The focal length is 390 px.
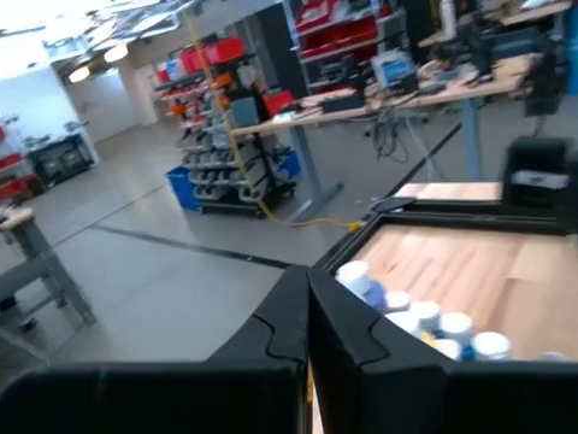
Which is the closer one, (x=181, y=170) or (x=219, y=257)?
(x=219, y=257)

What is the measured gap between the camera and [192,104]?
315.2 cm

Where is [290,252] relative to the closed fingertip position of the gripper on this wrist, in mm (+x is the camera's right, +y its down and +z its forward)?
(2, 214, 2472)

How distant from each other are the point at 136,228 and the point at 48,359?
1852mm

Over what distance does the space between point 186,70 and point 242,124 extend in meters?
0.703

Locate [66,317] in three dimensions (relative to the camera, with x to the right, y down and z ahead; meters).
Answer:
(-1.580, 0.714, 2.674)

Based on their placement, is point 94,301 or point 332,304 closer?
point 332,304

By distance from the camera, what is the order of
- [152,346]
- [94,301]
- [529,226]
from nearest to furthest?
[529,226]
[152,346]
[94,301]

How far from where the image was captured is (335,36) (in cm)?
476.8

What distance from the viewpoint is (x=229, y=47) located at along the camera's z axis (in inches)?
110.51

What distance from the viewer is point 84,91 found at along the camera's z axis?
5.477 metres

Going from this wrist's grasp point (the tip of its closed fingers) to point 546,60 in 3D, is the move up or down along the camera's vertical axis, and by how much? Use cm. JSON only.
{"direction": "up", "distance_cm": 77.2}

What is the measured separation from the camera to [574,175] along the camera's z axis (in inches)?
11.13

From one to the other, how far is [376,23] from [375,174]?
6.638 ft

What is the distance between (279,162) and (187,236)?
1046 millimetres

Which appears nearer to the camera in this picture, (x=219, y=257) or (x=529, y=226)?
(x=529, y=226)

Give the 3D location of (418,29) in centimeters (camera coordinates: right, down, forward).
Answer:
(139.4, -202.7, 428.3)

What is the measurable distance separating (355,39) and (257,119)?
2.591m

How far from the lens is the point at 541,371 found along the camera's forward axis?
0.036 m

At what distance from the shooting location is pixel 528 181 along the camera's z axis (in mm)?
314

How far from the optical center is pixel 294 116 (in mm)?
2504

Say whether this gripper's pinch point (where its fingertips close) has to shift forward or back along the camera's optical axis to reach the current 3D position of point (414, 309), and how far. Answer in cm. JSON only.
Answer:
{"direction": "forward", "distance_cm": 28.1}

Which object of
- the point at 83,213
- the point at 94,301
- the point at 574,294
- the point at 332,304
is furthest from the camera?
the point at 83,213

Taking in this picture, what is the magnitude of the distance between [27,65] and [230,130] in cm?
404.2

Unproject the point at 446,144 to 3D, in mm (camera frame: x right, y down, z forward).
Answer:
(1351, -629, 3433)

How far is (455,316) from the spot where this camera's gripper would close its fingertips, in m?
0.312

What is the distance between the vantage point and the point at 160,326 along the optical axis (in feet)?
7.372
